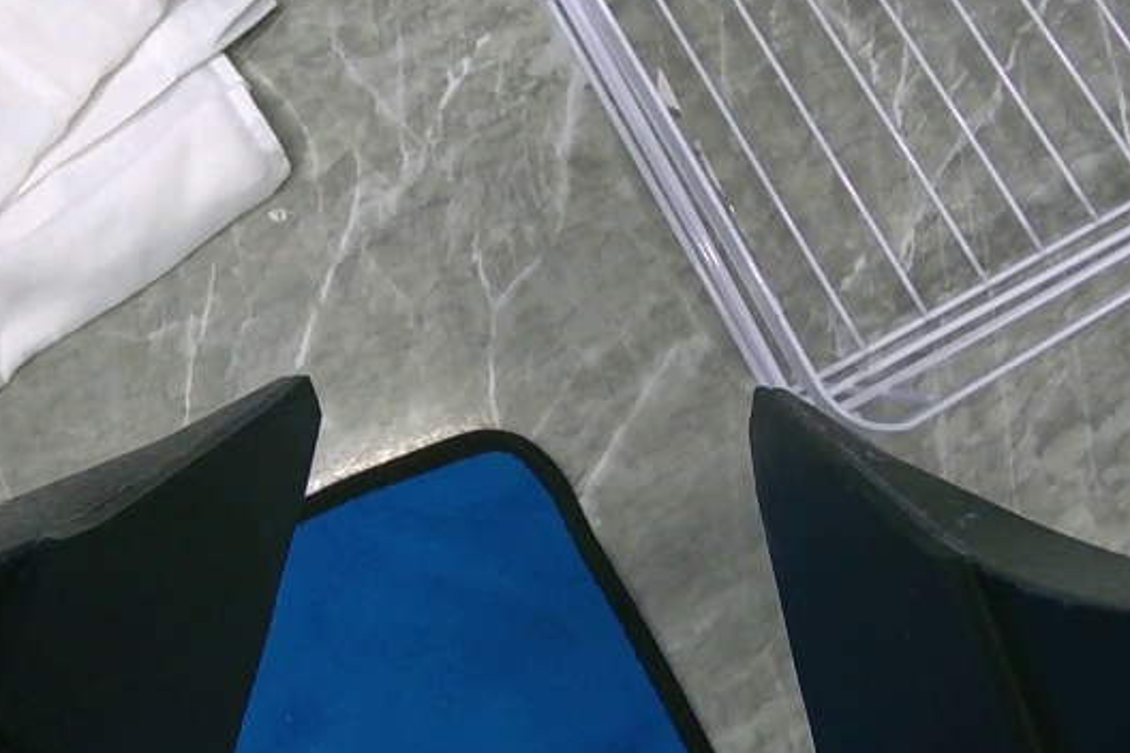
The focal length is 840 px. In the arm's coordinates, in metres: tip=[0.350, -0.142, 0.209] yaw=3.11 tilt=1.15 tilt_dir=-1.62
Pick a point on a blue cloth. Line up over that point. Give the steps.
Blue cloth: at (461, 640)
Where the gripper would land: (531, 475)
Error right in the image ≈ -0.025 m
Error up in the image ≈ -0.062 m
Image right, in the arm's axes = (cos(yaw), sin(yaw)) = (cos(3.11), sin(3.11)) = (-1.000, 0.032)
Image up, in the arm's axes = (-sin(yaw), cos(yaw)) = (-0.032, -1.000)
Move = error right × image right + error up × image up = -0.025 × (-1.000, 0.032) + (-0.062) × (-0.032, -1.000) = (0.027, 0.061) m
Goal = tip + move = (0.350, -0.142) + (0.027, 0.061) = (0.377, -0.081) m
Distance to move = √(0.027² + 0.061²) = 0.067 m
Lined up before the move (within 0.02 m)? 0.067 ≥ 0.02, so no
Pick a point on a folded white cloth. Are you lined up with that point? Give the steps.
Folded white cloth: at (33, 63)
Where the gripper would land: (531, 475)
Error right in the image ≈ -0.209 m
Error up in the image ≈ 0.162 m
Image right, in the arm's axes = (cos(yaw), sin(yaw)) = (cos(3.11), sin(3.11)) = (-1.000, 0.032)
Image up, in the arm's axes = (-sin(yaw), cos(yaw)) = (-0.032, -1.000)
Move = error right × image right + error up × image up = -0.209 × (-1.000, 0.032) + 0.162 × (-0.032, -1.000) = (0.204, -0.169) m
Goal = tip + move = (0.350, -0.142) + (0.204, -0.169) = (0.554, -0.311) m
Distance to move = √(0.204² + (-0.169)²) = 0.265 m
Lined up (within 0.02 m)? 0.265 ≥ 0.02, so no
